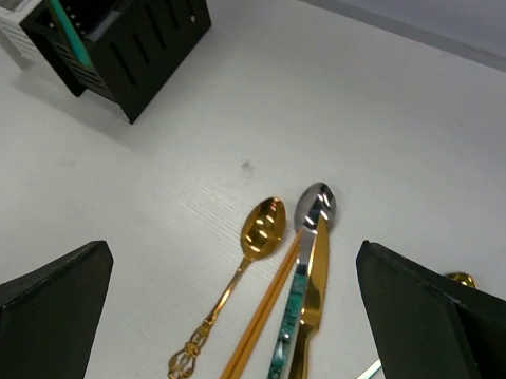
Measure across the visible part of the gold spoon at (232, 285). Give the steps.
True size ≈ 19.6 cm
Edge pixels: (182, 378), (280, 199)
Apparent size = √((280 − 182)² + (378 − 199)²) = 204 px
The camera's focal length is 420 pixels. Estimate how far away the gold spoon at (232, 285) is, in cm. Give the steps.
Depth = focal length × true size ÷ apparent size = 420 × 19.6 ÷ 204 = 40.4 cm
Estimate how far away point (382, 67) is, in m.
0.51
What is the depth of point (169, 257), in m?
0.45
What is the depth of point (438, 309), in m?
0.09
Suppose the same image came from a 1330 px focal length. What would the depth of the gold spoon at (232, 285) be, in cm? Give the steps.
Depth = focal length × true size ÷ apparent size = 1330 × 19.6 ÷ 204 = 127.8 cm
